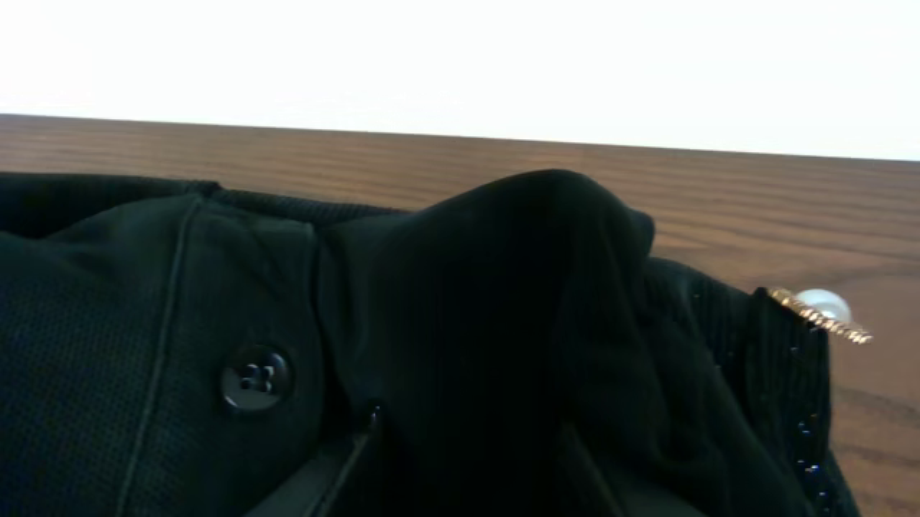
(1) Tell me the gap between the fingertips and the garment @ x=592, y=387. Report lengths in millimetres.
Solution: About 28 millimetres.
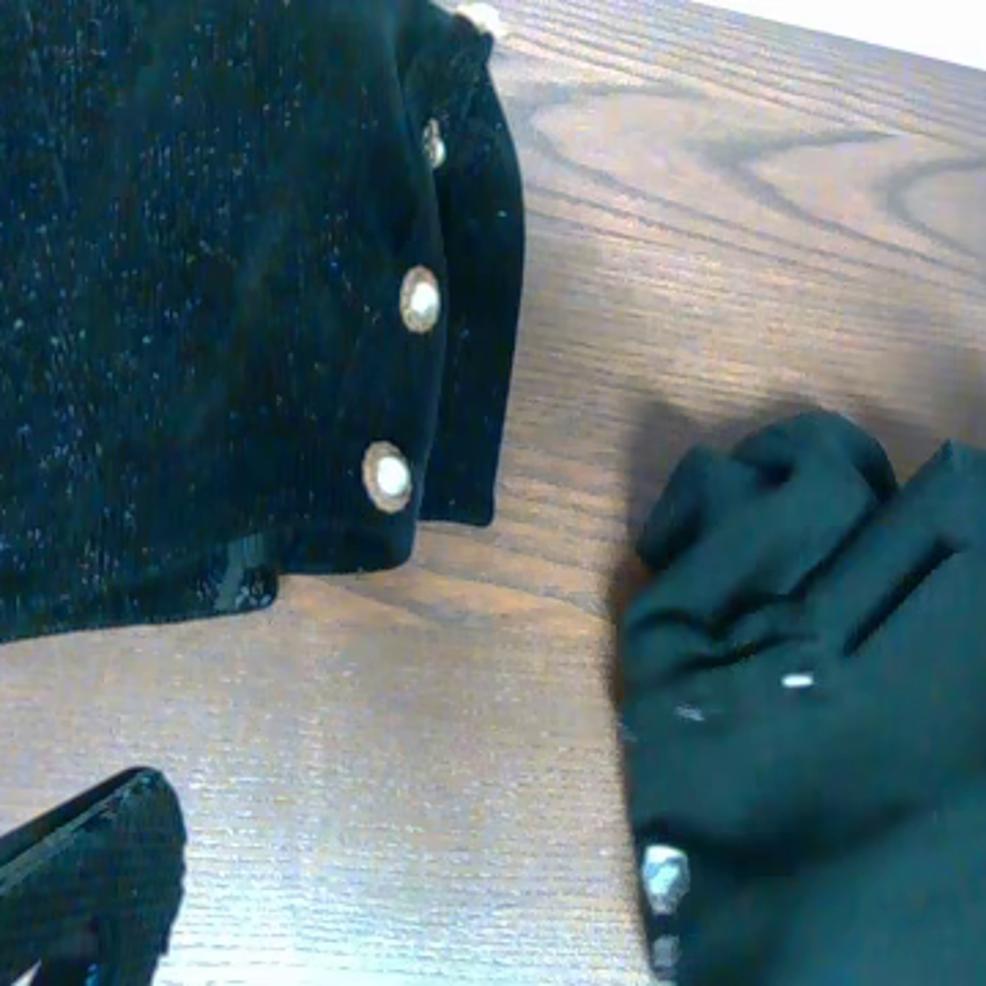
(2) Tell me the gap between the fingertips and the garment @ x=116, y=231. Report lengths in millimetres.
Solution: About 300 millimetres.
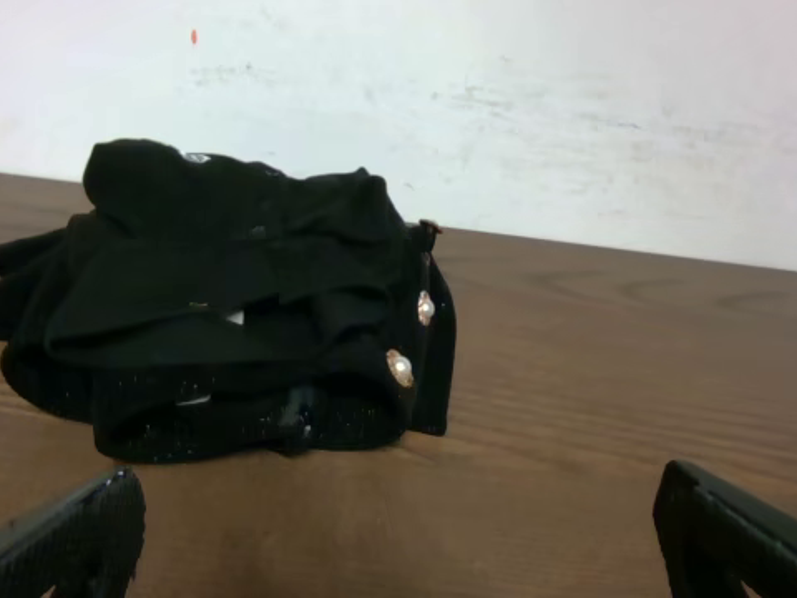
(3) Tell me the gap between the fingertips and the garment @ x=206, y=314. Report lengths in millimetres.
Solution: About 230 millimetres.
